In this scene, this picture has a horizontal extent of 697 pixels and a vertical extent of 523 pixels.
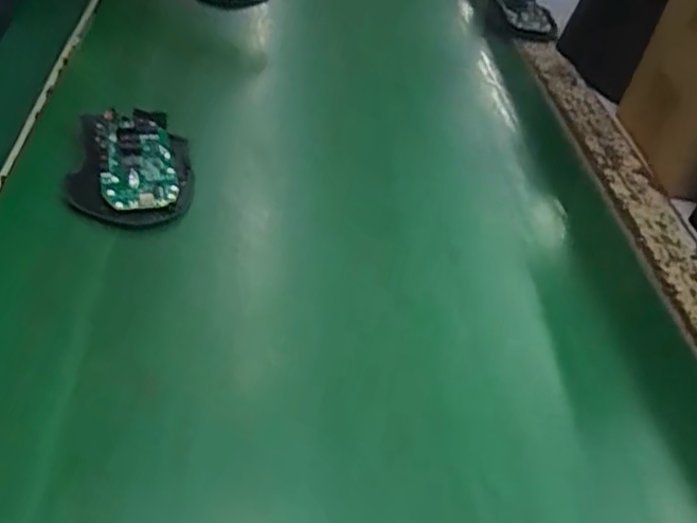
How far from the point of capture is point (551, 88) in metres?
0.724

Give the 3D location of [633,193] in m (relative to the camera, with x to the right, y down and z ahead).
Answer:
(0.225, -0.054, 0.544)

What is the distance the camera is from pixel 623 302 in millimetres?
452

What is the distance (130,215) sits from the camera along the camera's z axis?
419mm

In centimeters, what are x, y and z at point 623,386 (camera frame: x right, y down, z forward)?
(17.7, 8.1, 44.6)

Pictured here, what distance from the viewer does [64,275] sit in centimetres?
81.9

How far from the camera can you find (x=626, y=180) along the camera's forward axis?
21.76 inches

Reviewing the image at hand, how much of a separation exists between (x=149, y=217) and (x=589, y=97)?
432 mm

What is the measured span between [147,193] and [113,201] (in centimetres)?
2.1

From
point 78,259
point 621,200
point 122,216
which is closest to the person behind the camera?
point 122,216

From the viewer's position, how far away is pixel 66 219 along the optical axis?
808mm

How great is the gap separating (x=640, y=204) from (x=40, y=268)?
2.187 ft

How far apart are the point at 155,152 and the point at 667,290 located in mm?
352

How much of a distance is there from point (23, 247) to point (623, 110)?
2.266 ft

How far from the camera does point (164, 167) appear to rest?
0.467 metres

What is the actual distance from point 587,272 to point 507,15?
0.459 meters

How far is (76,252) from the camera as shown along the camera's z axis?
0.821 metres

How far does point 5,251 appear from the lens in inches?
33.04

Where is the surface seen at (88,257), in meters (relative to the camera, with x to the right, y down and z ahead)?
(-0.307, -0.004, 0.816)

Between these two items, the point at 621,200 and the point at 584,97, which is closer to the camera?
the point at 621,200

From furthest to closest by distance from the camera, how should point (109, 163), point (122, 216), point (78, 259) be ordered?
point (78, 259) > point (109, 163) > point (122, 216)

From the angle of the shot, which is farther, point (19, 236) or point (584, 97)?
point (19, 236)
